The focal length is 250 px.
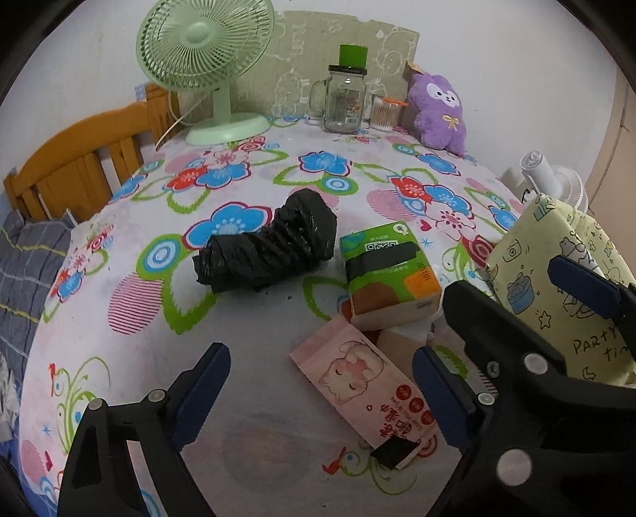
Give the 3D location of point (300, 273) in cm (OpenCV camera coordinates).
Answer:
(-1.5, -0.4, 18.2)

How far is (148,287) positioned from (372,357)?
0.175 meters

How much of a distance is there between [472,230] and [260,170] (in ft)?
0.892

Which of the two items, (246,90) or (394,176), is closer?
(394,176)

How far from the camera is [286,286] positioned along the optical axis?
175 mm

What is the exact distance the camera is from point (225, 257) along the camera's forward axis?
0.484ft

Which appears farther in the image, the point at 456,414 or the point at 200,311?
the point at 200,311

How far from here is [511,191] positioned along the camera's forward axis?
0.683 metres

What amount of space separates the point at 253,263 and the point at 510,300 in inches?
8.16

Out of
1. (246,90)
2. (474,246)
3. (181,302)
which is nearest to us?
(181,302)

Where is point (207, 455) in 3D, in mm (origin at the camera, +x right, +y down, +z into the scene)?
(-62, 97, 97)

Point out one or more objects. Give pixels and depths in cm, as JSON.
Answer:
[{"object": "plastic bag roll", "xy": [270, 246], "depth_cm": 16.2}, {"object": "wipes packet", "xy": [369, 393], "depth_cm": 11.9}, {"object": "tissue pack", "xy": [388, 274], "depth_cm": 14.4}]

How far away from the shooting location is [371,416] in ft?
0.367

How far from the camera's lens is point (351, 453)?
10.7cm

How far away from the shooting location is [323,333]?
0.141 m

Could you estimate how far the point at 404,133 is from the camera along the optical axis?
481mm

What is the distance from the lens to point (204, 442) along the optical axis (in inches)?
4.01

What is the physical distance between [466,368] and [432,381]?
83mm
